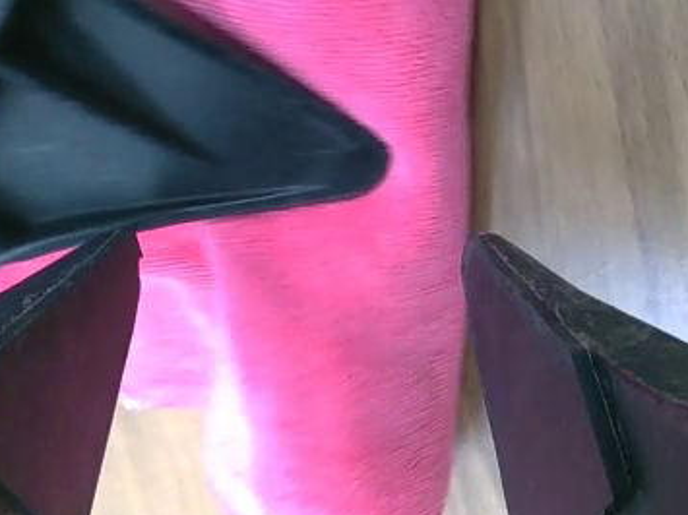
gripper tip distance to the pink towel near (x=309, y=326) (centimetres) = 3.3
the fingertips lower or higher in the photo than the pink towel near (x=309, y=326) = higher
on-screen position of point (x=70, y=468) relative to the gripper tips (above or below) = below
